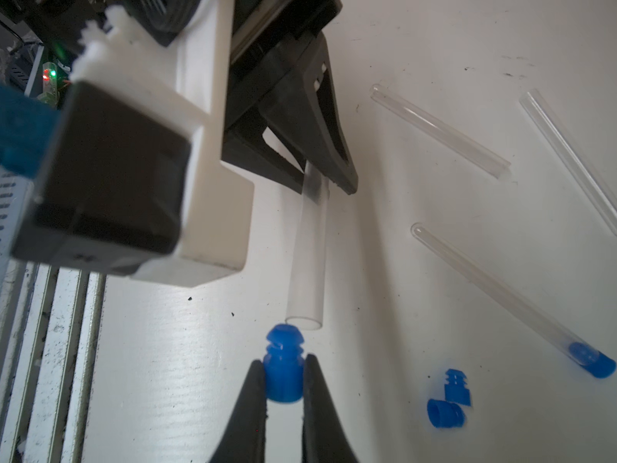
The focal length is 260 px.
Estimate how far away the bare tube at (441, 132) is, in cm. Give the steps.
True span ≈ 15.5 cm
Edges: (371, 88), (504, 171)
Span in the image = √((504 - 371)² + (171 - 88)²) = 157 px
Depth = focal length × true span / span in the image = 260 × 15.5 / 157 = 25.7 cm
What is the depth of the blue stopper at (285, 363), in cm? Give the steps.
True span ≈ 1.4 cm
Edges: (263, 363), (303, 363)
Span in the image = 303 - 263 = 40 px
Depth = focal length × true span / span in the image = 260 × 1.4 / 40 = 9.1 cm
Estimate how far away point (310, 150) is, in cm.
12.9
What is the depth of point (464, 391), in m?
0.19
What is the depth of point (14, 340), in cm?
22.5
